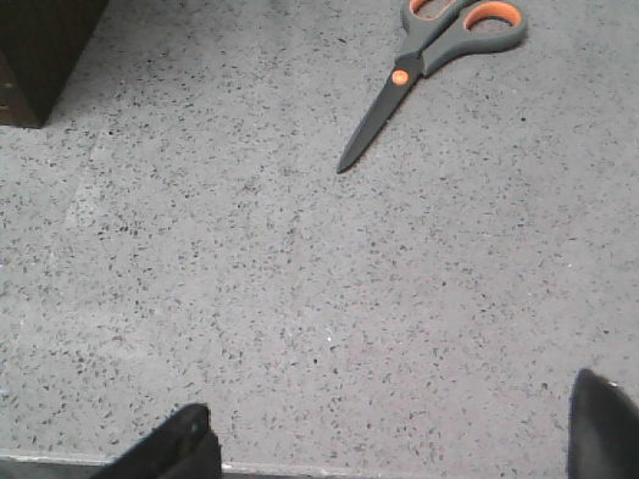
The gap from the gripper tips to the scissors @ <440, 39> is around 0.329 m.
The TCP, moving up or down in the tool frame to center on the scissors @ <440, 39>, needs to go 0.079 m up.
